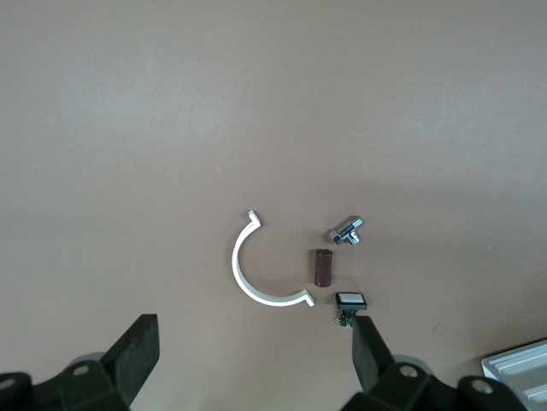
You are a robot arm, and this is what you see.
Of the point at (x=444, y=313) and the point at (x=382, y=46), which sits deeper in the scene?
point at (x=444, y=313)
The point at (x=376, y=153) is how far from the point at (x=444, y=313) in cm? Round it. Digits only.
33
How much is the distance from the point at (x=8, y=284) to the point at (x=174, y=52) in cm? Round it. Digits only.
51
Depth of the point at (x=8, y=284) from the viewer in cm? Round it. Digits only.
59
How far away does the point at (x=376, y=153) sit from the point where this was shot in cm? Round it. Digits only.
56
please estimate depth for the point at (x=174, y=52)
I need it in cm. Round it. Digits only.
52
